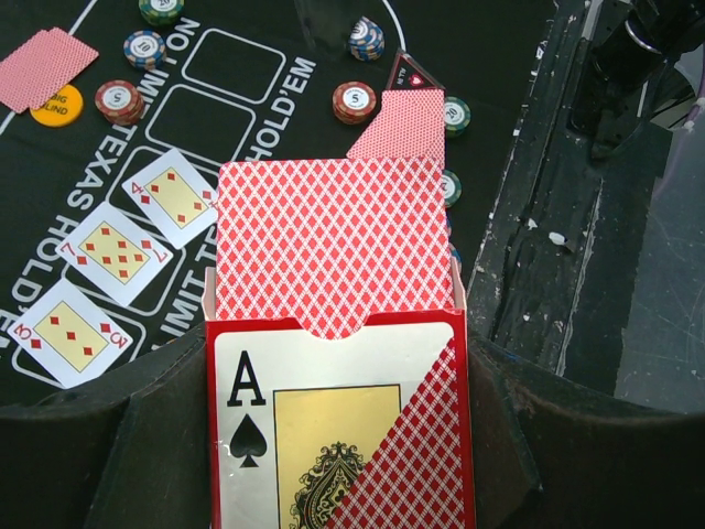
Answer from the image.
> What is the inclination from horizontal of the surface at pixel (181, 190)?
roughly 0 degrees
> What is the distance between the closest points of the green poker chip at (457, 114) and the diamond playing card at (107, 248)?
roughly 294mm
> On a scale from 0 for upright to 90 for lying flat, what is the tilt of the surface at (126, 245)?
roughly 90 degrees
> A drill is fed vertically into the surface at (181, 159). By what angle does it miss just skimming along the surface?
roughly 90 degrees
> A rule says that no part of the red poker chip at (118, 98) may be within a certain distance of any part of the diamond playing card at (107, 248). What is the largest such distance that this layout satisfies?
roughly 84mm
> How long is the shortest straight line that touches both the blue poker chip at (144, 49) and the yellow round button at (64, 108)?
roughly 59mm
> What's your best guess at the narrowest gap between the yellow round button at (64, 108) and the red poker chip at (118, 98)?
roughly 20mm
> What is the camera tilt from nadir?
roughly 17 degrees
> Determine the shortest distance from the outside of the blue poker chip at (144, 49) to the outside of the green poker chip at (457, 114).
roughly 292mm
